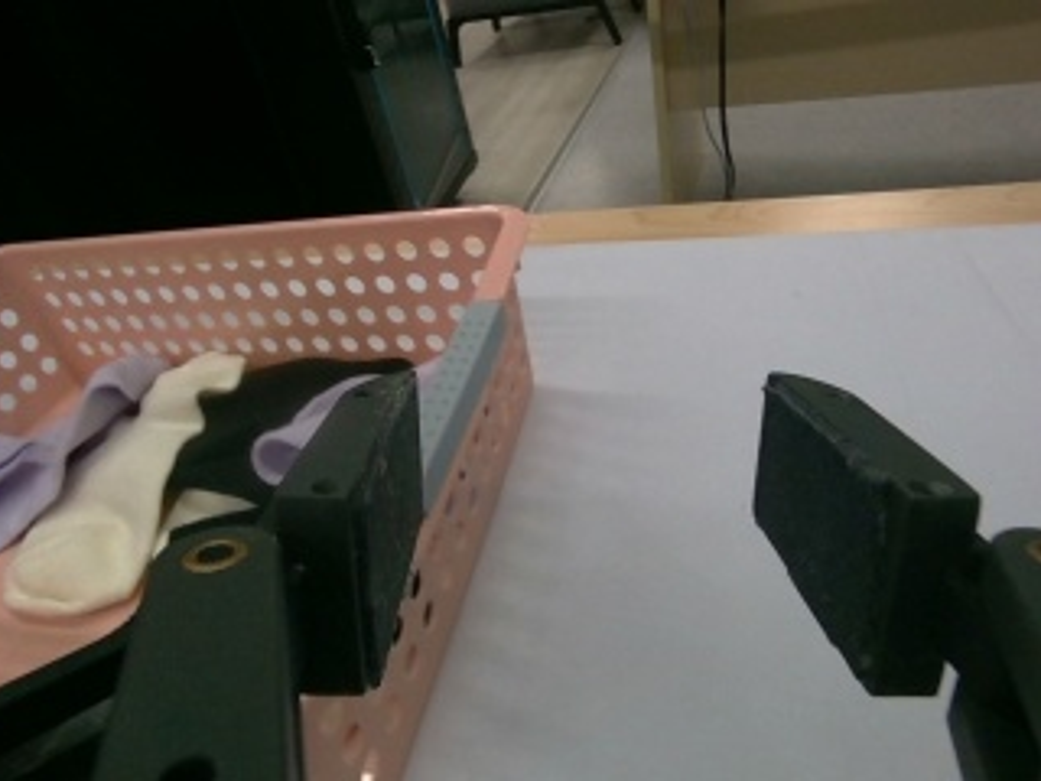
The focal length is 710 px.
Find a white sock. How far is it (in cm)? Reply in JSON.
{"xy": [79, 564], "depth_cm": 27.4}
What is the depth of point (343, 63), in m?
1.38
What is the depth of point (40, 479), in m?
0.32
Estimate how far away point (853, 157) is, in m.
1.85
